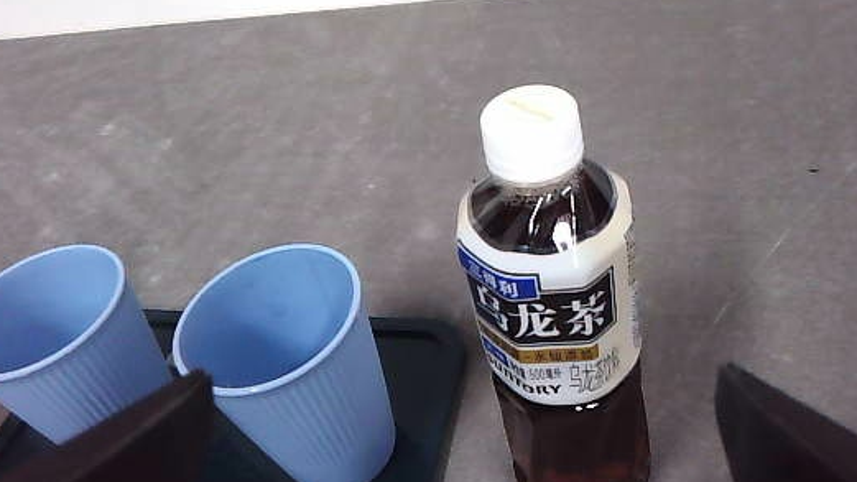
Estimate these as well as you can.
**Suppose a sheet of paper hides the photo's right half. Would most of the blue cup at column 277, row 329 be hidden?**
no

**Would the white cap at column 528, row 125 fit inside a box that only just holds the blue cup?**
yes

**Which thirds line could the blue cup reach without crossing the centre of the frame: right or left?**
left

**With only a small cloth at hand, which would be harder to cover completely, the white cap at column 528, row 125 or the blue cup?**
the blue cup

